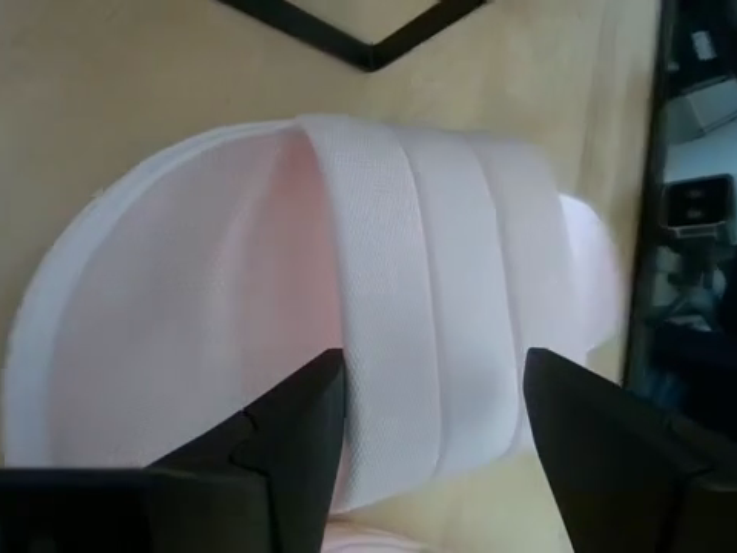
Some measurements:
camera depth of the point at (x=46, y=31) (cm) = 11.9
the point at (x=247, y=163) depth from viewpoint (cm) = 13.6
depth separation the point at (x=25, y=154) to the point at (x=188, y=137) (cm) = 2.7
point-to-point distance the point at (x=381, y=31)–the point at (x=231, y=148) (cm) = 10.2
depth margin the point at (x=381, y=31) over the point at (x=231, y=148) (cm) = 6.7
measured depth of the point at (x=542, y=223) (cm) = 13.7
